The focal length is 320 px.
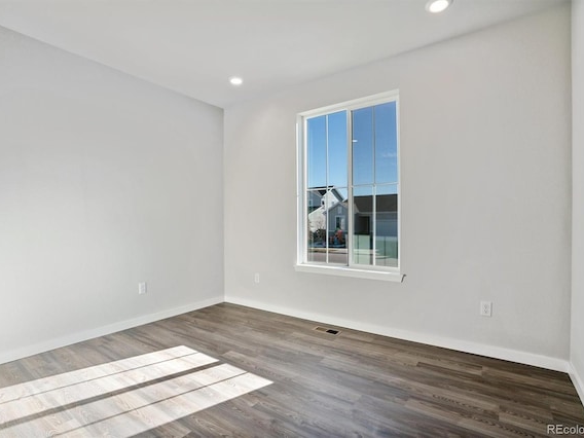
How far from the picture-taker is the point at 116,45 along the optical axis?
288 centimetres

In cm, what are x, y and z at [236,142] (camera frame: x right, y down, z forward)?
(-76, -105, 442)

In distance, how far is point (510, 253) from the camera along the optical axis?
8.60 feet

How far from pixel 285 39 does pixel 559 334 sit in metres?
3.20

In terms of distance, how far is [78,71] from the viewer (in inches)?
121

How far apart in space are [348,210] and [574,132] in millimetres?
1947

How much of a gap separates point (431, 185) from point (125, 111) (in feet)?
10.6

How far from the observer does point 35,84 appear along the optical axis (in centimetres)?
279

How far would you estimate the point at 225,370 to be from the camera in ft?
8.13

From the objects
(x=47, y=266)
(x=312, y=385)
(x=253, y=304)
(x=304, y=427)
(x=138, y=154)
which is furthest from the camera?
(x=253, y=304)

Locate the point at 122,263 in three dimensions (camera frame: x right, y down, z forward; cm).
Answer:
(-182, 48, 343)

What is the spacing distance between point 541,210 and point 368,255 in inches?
59.6

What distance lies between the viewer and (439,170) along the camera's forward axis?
2.93 metres

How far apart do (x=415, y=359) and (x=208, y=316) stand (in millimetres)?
2359

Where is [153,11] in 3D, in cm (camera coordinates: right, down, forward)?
(-104, -155, 240)

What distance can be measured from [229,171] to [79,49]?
2.10 meters

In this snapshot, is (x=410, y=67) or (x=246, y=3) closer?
(x=246, y=3)

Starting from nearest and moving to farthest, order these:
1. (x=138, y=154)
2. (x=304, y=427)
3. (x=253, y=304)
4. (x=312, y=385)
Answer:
1. (x=304, y=427)
2. (x=312, y=385)
3. (x=138, y=154)
4. (x=253, y=304)

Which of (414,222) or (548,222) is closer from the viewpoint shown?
(548,222)

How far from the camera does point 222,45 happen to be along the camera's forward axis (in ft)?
9.50

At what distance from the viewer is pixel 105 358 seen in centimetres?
269

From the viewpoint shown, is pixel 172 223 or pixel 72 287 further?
pixel 172 223

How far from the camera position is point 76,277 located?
3.05 m
